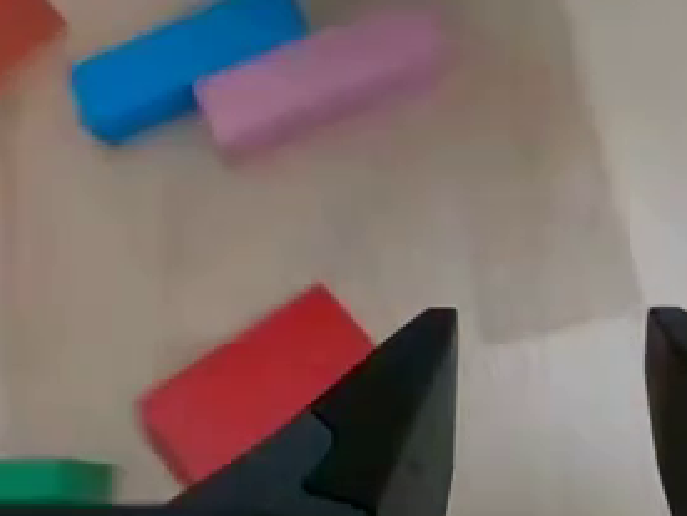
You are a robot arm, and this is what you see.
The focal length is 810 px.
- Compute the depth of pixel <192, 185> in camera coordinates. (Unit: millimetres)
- About 262 mm from the camera.
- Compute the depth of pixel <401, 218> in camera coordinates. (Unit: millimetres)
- About 243 mm from the camera.
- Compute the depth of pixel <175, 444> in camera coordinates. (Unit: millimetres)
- About 217 mm from the camera.
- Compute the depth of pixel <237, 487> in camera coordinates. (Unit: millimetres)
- About 64 mm from the camera.
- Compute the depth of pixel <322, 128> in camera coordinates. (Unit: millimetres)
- About 259 mm from the camera.
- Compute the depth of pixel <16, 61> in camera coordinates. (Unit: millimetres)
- About 290 mm from the camera.
